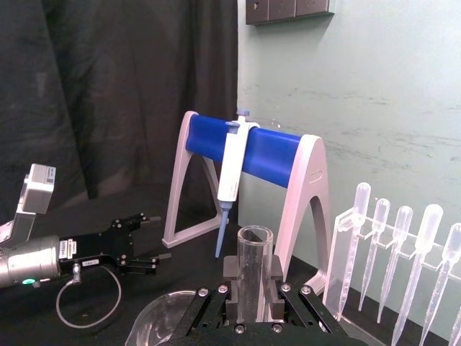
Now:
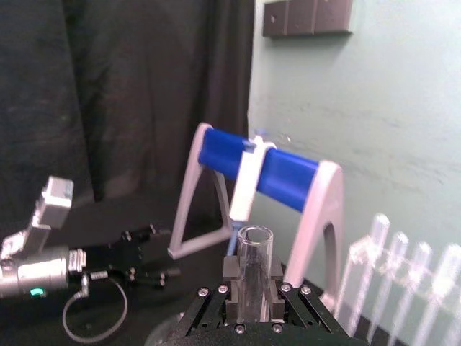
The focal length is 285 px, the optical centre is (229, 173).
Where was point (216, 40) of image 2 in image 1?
[200, 31]
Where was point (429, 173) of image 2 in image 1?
[418, 148]
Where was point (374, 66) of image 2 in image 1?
[358, 46]
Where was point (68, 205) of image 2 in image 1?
[51, 190]
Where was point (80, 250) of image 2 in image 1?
[70, 240]
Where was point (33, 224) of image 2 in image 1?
[18, 211]
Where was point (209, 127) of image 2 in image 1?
[194, 114]
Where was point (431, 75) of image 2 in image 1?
[413, 50]
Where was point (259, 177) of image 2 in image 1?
[244, 157]
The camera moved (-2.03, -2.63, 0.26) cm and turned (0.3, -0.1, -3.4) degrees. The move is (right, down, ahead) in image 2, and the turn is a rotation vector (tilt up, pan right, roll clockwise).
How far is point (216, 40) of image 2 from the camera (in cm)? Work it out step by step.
In image 1: (200, 31)
Lens distortion: small
With the camera's turn undone = (200, 31) rotated by (-0.3, 0.1, 3.4) degrees = (209, 31)
Shift in y = 31 − 40 = -9 px, too small to triangulate
Depth ≈ 83.9 cm
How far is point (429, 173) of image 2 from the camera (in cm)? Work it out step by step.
In image 1: (418, 148)
Lens distortion: small
With the camera's turn undone = (418, 148) rotated by (-0.3, 0.1, 3.4) degrees = (420, 161)
Shift in y = 161 − 173 = -12 px
Pixels from centre = 161 − 173 = -12 px
Depth = (focal length × move down − pixels from centre × move ahead) ÷ shift = (285 × (-2.63) − (-12) × 0.26) ÷ (-12) = (-749.55 − (-3.12)) ÷ (-12) = -746.43 ÷ (-12) = 62.2 cm
